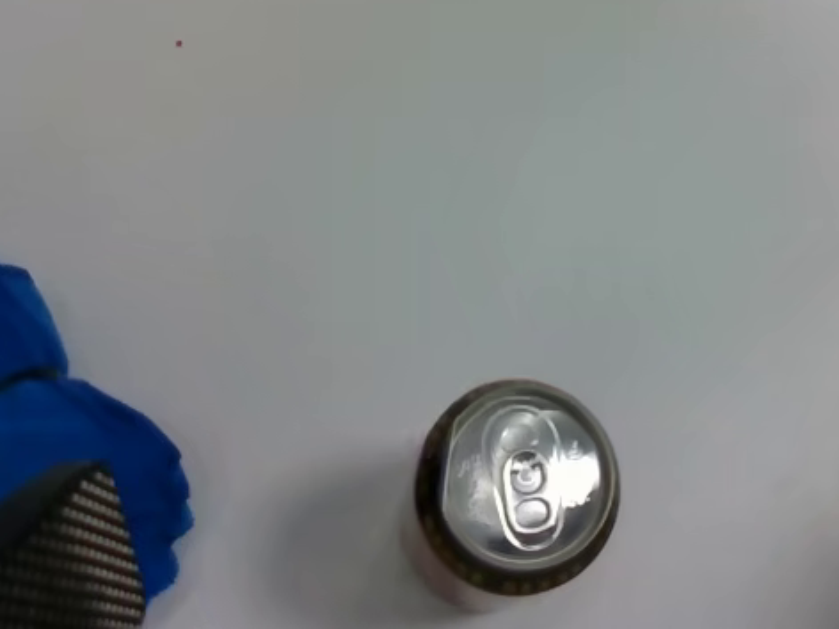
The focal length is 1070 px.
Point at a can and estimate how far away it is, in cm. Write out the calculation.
Pixel: (514, 509)
Edge pixels: (417, 477), (615, 518)
Span in pixels = sqrt((615 - 417)^2 + (518 - 477)^2) = 202 px
Real span ≈ 6.3 cm
Distance from the camera = focal length * real span / span in pixels = 1070 * 6.3 / 202 = 33.4 cm
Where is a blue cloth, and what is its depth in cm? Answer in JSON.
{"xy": [36, 423], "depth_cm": 38.4}
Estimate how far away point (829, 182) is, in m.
0.538
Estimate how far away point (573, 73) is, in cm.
53.6
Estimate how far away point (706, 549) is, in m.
0.454
